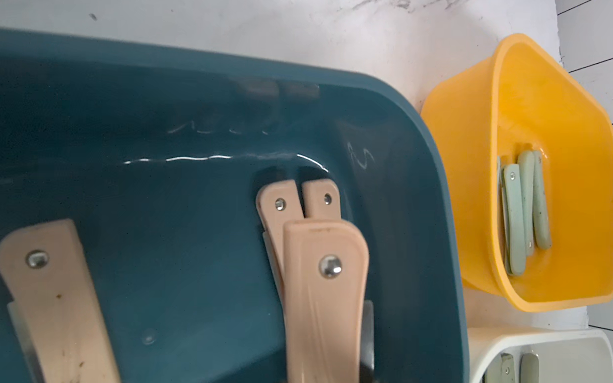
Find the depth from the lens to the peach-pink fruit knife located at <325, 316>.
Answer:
0.082 m.
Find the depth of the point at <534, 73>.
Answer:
0.241 m.
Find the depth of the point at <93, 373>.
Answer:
0.117 m.
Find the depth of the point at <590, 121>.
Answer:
0.296 m.
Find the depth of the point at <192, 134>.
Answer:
0.135 m.
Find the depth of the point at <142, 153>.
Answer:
0.136 m.
